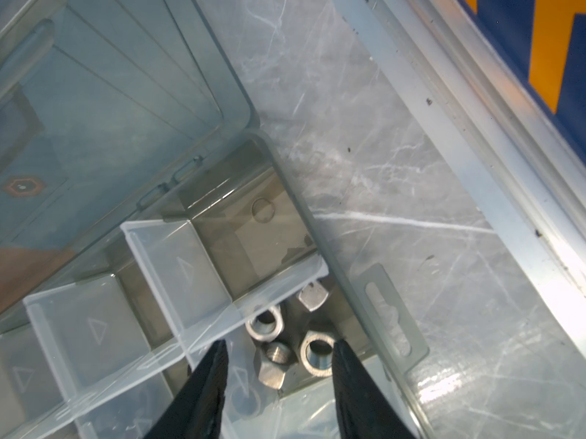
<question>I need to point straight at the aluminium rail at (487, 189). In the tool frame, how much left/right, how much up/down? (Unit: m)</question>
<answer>0.12 m right, 0.04 m up</answer>
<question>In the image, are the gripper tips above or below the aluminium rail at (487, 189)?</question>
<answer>below</answer>
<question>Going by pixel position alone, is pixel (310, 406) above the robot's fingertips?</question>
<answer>no</answer>
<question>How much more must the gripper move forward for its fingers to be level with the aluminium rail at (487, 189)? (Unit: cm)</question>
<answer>8 cm</answer>
